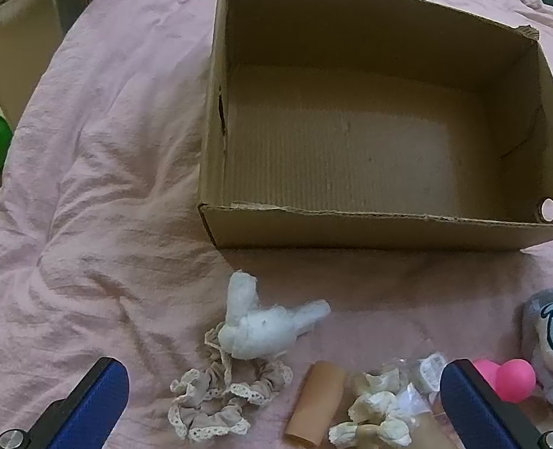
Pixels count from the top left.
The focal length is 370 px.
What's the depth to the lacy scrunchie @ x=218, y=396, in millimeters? 189 millimeters
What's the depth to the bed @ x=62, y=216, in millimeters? 284 millimeters
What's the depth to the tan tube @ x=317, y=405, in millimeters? 193 millimeters
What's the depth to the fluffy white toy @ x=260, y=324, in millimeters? 192 millimeters
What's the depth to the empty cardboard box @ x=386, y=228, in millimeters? 209 millimeters
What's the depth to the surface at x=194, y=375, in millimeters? 189 millimeters
